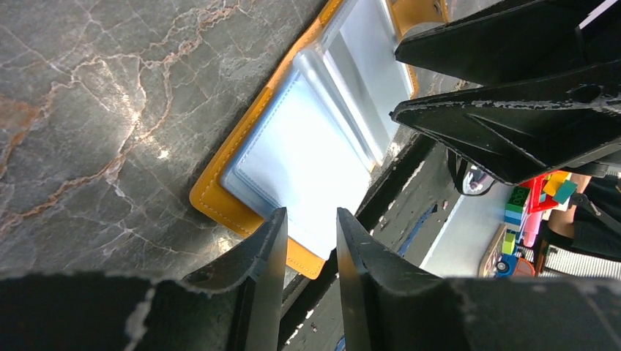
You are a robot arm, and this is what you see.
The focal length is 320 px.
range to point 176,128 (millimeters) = 114
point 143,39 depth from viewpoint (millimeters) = 99
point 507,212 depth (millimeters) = 673
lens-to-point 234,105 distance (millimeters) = 130
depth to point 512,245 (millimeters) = 717
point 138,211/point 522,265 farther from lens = point 522,265
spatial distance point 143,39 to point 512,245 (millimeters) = 822
